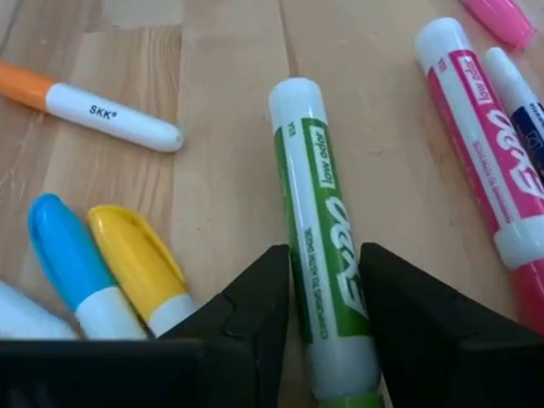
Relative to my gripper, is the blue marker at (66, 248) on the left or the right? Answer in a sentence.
In this image, the blue marker at (66, 248) sits on the gripper's left.

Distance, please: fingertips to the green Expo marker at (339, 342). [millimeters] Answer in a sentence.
The gap from the gripper tips to the green Expo marker at (339, 342) is around 35 millimeters.

